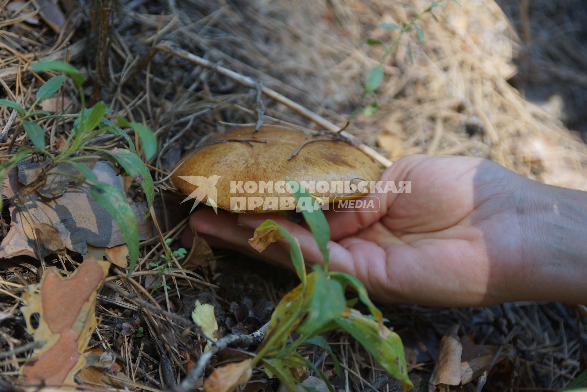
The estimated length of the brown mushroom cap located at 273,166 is 10.5 cm.
